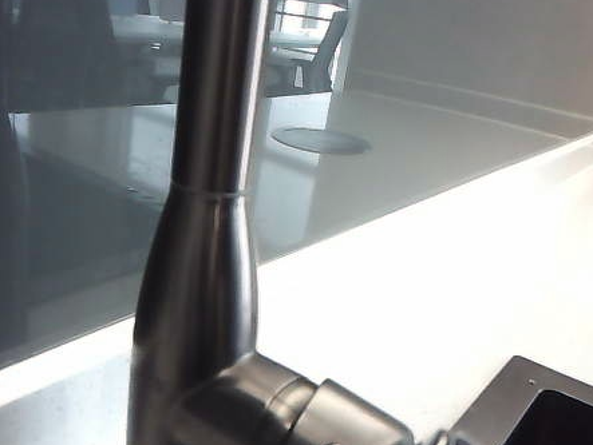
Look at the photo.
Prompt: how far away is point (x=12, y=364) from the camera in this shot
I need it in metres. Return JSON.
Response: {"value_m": 0.234}

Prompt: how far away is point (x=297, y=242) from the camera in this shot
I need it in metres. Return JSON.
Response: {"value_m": 0.407}

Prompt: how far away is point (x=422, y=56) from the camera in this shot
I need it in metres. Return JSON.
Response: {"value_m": 0.470}

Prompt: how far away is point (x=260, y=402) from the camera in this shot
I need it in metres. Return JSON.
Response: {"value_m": 0.178}

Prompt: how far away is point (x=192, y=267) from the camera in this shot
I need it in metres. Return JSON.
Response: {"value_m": 0.180}

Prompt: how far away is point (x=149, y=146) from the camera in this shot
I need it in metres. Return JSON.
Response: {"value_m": 0.260}

